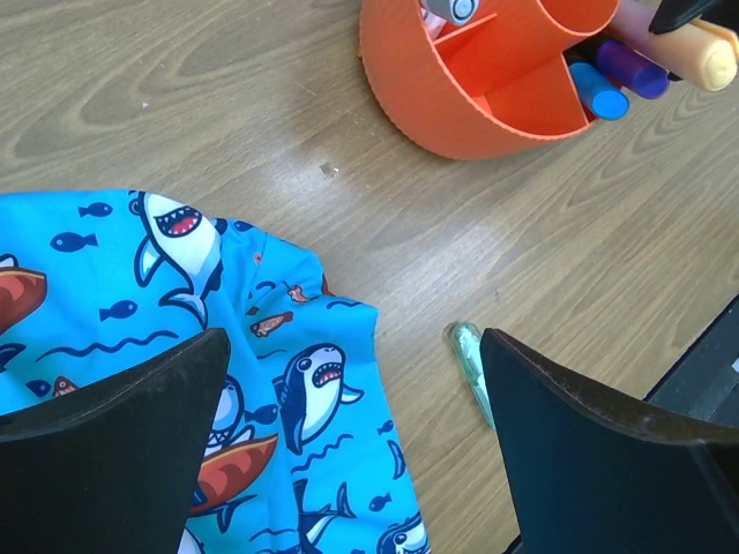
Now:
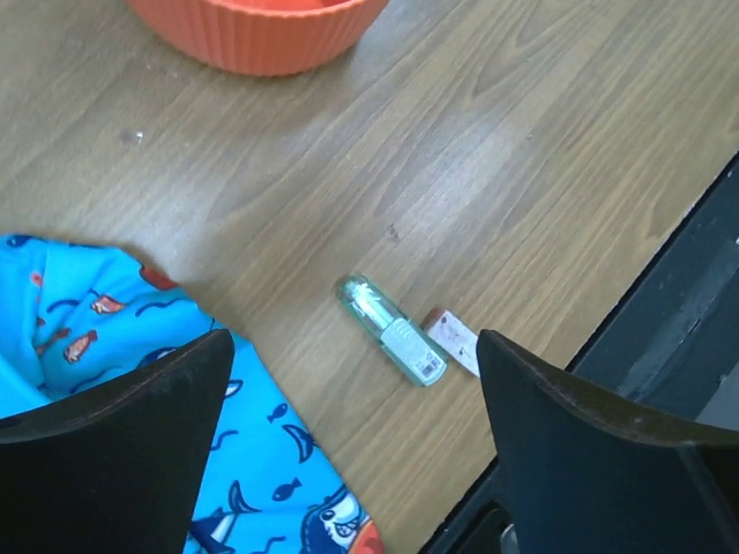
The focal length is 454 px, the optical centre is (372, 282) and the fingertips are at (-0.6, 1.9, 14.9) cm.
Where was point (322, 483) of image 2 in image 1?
[407, 503]
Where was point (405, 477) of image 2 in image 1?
[465, 517]
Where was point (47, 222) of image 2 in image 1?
[250, 217]
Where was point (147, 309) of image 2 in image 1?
[335, 305]
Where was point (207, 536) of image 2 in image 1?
[304, 533]
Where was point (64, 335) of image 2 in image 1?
[253, 313]
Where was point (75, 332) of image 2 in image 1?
[267, 312]
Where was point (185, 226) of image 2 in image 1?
[350, 249]
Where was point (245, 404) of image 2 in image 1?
[362, 413]
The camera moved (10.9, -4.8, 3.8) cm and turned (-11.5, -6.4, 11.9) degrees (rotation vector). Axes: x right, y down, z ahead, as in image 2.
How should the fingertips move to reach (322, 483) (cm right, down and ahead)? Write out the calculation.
Match in image 1: (407, 503)
Lens distortion: small
Corrected for the turn = (407, 503) rotated by (11.5, 6.4, -11.9) degrees = (488, 387)
Disparity in x = 488 − 322 = 166 px
Pixels from centre = 488 − 372 = 116 px
Depth = (focal length × move right − pixels from centre × move ahead) ÷ disparity = (454 × 10.9 − 116 × 3.8) ÷ 166 = (4948.6 − 440.8) ÷ 166 = 4507.8 ÷ 166 = 27.2 cm
Right of the camera = (x − centre x) × depth ÷ focal length = (322 − 372) × 27.2 ÷ 454 = -3.0 cm
Down from the camera = (y − centre y) × depth ÷ focal length = (483 − 282) × 27.2 ÷ 454 = 12.0 cm
From the fingertips = (right, down, depth) − fingertips = (-3.0, 12.0, 27.2) − (-0.6, 1.9, 14.9) = (-2.4, 10.1, 12.3) cm
Would the fingertips close on that exact spot? no
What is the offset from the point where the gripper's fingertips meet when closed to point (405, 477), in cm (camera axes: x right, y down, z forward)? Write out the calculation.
Match in image 1: (465, 517)
Lens distortion: small
Corrected for the turn = (465, 517) rotated by (11.5, 6.4, -11.9) degrees = (546, 390)
Disparity in x = 546 − 405 = 141 px
Pixels from centre = 546 − 372 = 174 px
Depth = (focal length × move right − pixels from centre × move ahead) ÷ disparity = (454 × 10.9 − 174 × 3.8) ÷ 141 = (4948.6 − 661.2) ÷ 141 = 4287.4 ÷ 141 = 30.4 cm
Right of the camera = (x − centre x) × depth ÷ focal length = (405 − 372) × 30.4 ÷ 454 = 2.2 cm
Down from the camera = (y − centre y) × depth ÷ focal length = (477 − 282) × 30.4 ÷ 454 = 13.1 cm
From the fingertips = (right, down, depth) − fingertips = (2.2, 13.1, 30.4) − (-0.6, 1.9, 14.9) = (2.8, 11.2, 15.5) cm
Would the fingertips close on that exact spot? no
